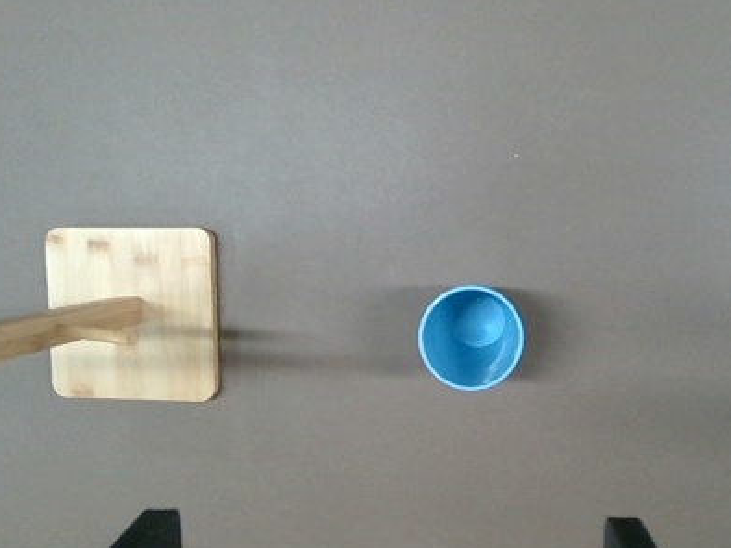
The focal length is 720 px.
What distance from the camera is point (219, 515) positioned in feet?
2.276

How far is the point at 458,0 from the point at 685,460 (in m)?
0.450

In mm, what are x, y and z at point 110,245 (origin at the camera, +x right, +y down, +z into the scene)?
(-232, -26, 684)

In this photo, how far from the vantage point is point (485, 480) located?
642mm

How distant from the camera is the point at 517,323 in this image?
0.555 meters

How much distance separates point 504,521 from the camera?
64.1 centimetres

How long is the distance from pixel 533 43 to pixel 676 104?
0.435ft

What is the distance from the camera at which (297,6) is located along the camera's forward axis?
647 mm

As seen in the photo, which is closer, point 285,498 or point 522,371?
point 522,371

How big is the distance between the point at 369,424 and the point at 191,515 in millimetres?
197

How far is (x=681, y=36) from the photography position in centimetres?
58.4

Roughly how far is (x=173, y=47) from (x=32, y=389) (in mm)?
353

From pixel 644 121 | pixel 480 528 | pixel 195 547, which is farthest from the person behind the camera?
pixel 195 547

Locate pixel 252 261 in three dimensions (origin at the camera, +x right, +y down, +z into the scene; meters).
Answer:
(-0.101, -0.011, 0.670)

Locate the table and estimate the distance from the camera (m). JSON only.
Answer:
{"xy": [322, 537], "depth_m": 0.675}

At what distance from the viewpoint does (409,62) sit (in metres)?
0.631

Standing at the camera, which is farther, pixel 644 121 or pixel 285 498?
pixel 285 498

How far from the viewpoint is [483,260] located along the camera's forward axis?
63.0 centimetres
